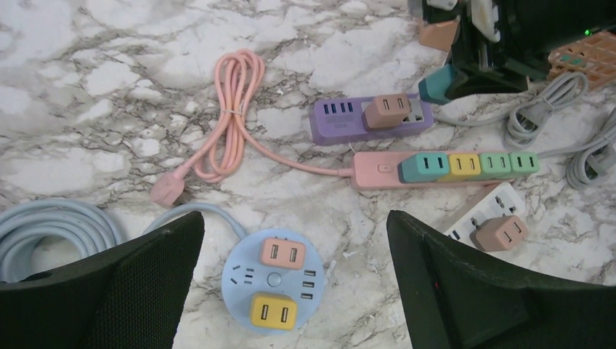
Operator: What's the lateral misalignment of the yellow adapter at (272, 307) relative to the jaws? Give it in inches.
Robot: Left: 1.1 inches.
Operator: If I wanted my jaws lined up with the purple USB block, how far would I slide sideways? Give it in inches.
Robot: Right: 1.6 inches.
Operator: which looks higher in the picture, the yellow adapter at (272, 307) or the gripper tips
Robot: The gripper tips.
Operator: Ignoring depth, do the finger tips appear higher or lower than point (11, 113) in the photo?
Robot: Lower.
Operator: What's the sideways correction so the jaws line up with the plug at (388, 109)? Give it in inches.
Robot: Right: 3.7 inches.
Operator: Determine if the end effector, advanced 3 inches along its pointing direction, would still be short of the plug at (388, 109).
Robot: Yes.
